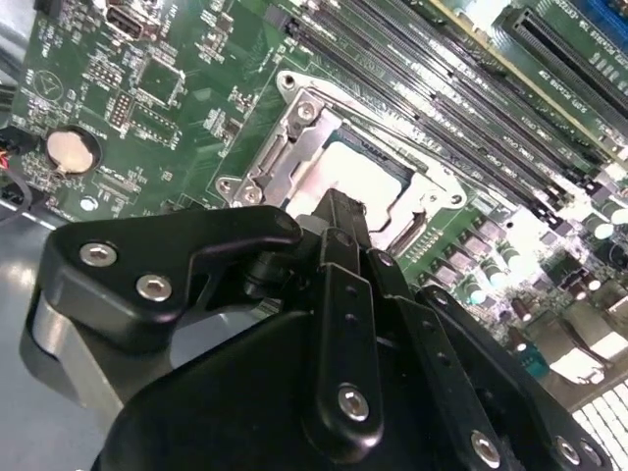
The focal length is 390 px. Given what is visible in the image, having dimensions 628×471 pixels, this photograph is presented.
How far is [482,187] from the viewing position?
18.3 cm

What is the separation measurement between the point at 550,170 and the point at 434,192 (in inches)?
2.11

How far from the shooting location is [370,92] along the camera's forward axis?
16.2cm

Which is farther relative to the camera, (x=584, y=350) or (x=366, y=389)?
(x=584, y=350)

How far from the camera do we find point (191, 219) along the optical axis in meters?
0.093

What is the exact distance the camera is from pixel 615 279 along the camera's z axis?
205mm

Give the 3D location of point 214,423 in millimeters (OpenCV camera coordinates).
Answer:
(-15, 28, 57)

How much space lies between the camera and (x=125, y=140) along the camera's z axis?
0.177 m

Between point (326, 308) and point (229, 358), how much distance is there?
0.077 feet

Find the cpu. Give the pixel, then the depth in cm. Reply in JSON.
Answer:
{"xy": [340, 175], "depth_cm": 17.3}

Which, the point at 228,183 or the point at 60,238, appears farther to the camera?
the point at 228,183

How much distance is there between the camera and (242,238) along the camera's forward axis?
0.096 metres

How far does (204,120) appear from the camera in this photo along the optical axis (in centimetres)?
17.1

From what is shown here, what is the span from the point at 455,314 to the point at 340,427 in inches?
2.59

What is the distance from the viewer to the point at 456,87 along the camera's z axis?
0.525 ft

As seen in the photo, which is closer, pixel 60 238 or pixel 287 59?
pixel 60 238

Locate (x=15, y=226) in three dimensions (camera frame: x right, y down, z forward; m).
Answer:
(-0.140, -0.003, 0.181)

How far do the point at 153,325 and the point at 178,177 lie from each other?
0.431ft
